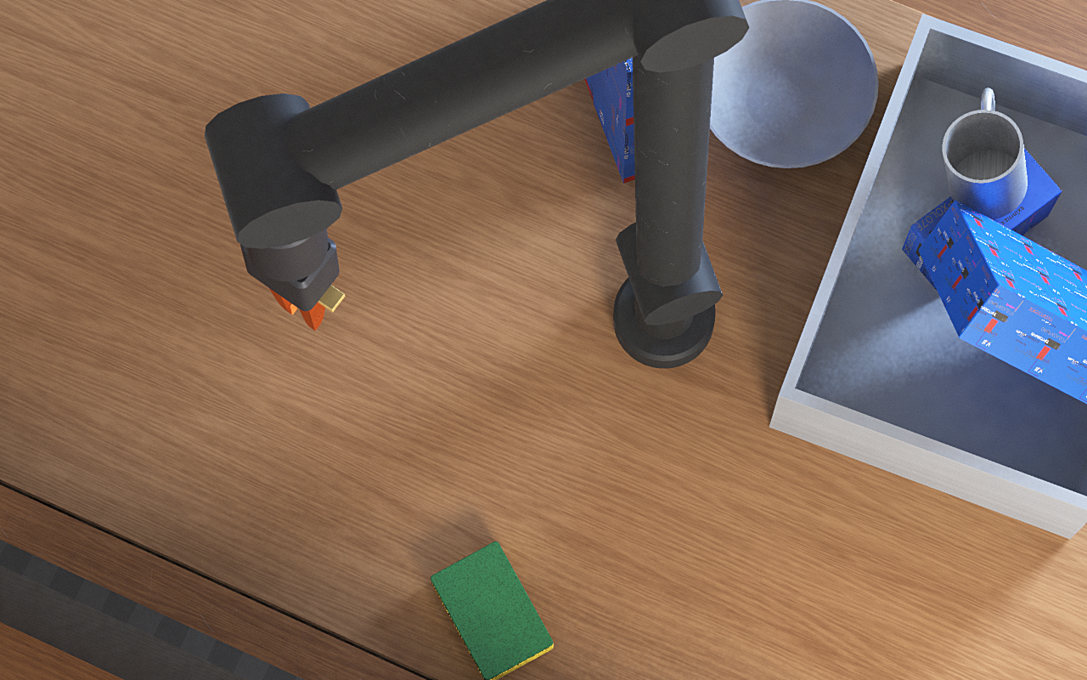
**distance from camera to the mug seen at (986, 161)? A rough figure will do.**
About 7 ft.

**Work out whether the point at (667, 44) or the sponge seen at (492, 612) is the more distant one.**
The sponge seen at (492, 612).

**Depth estimate for the point at (951, 229), please. A rough figure will do.**
About 7 ft.

**depth of the bowl seen at (793, 85)
A rough figure will do.**
About 8 ft.

